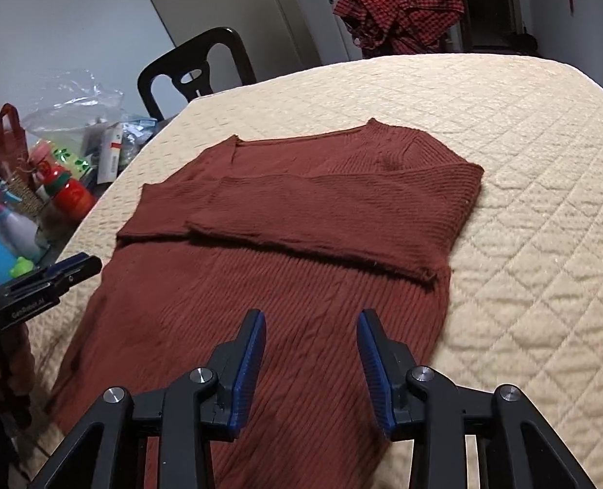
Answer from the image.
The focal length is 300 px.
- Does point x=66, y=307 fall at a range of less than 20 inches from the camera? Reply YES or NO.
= YES.
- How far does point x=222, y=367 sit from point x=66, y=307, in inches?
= 14.4
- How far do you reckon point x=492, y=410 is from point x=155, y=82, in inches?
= 46.2
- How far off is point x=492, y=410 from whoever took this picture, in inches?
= 2.3
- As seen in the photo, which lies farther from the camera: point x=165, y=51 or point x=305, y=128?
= point x=165, y=51
